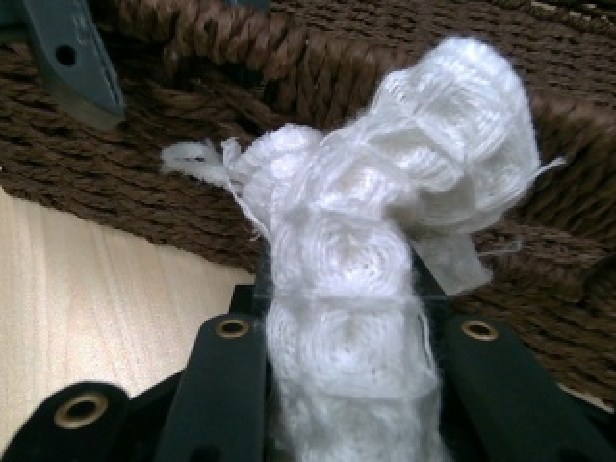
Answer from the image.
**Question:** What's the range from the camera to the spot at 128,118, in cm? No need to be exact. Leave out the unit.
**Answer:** 11

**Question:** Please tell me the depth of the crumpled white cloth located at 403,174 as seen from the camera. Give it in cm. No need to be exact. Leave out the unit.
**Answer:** 7

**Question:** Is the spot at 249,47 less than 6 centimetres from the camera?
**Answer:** no

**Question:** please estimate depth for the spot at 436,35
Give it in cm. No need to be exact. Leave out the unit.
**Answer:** 27

